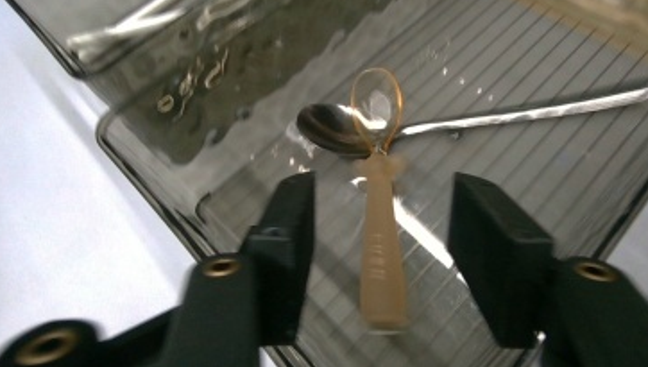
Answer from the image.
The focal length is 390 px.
the camera and the point at (27,283) more than 9.8cm apart? (yes/no)
yes
Distance of the point at (595,70) relative to the point at (265,70)? A rough figure will do.
Roughly 19cm in a straight line.
Need to know if the point at (636,24) is further from the camera than the point at (400,360). (yes/no)
yes
what's the real distance the point at (221,115) to the point at (27,283)
A rough figure will do.
13cm or so.
For this image, determine the depth of the point at (595,70). A rough figure will do.
It's 21cm away.
